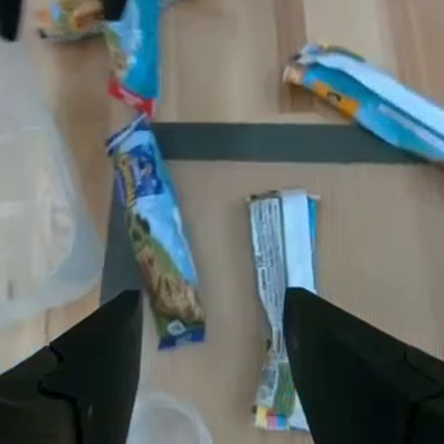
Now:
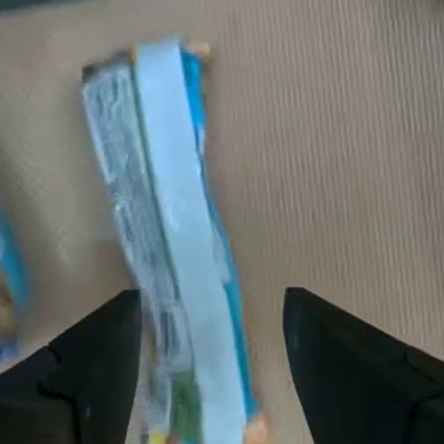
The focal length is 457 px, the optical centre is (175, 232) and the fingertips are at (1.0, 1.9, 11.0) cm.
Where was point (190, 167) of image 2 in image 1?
[306, 253]
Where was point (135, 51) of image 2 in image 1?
[280, 193]
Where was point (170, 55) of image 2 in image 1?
[301, 196]
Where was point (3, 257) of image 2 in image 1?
[197, 281]
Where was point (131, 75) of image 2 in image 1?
[279, 203]
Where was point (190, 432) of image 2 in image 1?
[285, 407]
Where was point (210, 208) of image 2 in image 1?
[314, 279]
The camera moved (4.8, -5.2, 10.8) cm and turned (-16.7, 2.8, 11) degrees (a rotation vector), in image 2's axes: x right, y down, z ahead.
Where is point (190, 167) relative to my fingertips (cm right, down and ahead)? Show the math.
In image 1: (306, 253)
Lens distortion: small
With the camera's turn undone = (306, 253) rotated by (16.7, -2.8, -11) degrees = (275, 95)
Shift in x = 275 − 190 = 85 px
Pixels from centre = 275 − 175 = 100 px
Depth = (focal length × move right − pixels from centre × move ahead) / shift = (457 × 4.8 − 100 × 10.8) / 85 = (2193.6 − 1080) / 85 = 1113.6 / 85 = 13.1 cm
Right of the camera = (x − centre x) × depth / focal length = (190 − 175) × 13.1 / 457 = 0.4 cm
Down from the camera = (y − centre y) × depth / focal length = (167 − 232) × 13.1 / 457 = -1.9 cm
Offset = (right, down, depth) − fingertips = (0.4, -1.9, 13.1) − (1.0, 1.9, 11.0) = (-0.6, -3.8, 2.1) cm
Between the fingers? no
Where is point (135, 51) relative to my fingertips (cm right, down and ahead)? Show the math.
In image 1: (280, 193)
Lens distortion: small
With the camera's turn undone = (280, 193) rotated by (16.7, -2.8, -11) degrees = (241, 34)
Shift in x = 241 − 135 = 106 px
Pixels from centre = 241 − 175 = 66 px
Depth = (focal length × move right − pixels from centre × move ahead) / shift = (457 × 4.8 − 66 × 10.8) / 106 = (2193.6 − 712.8) / 106 = 1480.8 / 106 = 14.0 cm
Right of the camera = (x − centre x) × depth / focal length = (135 − 175) × 14.0 / 457 = -1.2 cm
Down from the camera = (y − centre y) × depth / focal length = (51 − 232) × 14.0 / 457 = -5.5 cm
Offset = (right, down, depth) − fingertips = (-1.2, -5.5, 14.0) − (1.0, 1.9, 11.0) = (-2.2, -7.4, 3.0) cm
Between the fingers? no
